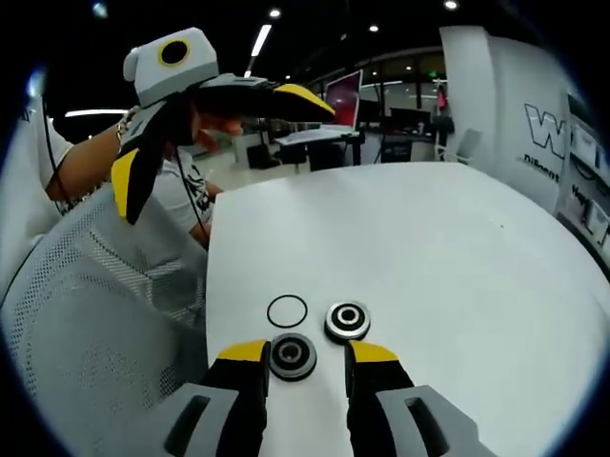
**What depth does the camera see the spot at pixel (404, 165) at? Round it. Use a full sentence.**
Measured from the camera, the spot at pixel (404, 165) is 68 centimetres away.

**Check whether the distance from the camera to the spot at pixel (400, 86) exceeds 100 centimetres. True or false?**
True

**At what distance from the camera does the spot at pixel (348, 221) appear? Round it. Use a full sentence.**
The depth of the spot at pixel (348, 221) is 35 centimetres.

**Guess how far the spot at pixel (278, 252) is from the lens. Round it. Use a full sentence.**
The camera sees the spot at pixel (278, 252) at a depth of 29 centimetres.

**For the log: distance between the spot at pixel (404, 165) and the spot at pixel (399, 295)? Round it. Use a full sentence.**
The Euclidean distance from the spot at pixel (404, 165) to the spot at pixel (399, 295) measures 65 centimetres.

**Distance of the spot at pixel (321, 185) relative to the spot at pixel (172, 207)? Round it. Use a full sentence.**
The distance separating the spot at pixel (172, 207) and the spot at pixel (321, 185) is roughly 43 centimetres.

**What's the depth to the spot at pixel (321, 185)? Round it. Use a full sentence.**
The spot at pixel (321, 185) lies at roughly 51 centimetres from the camera.

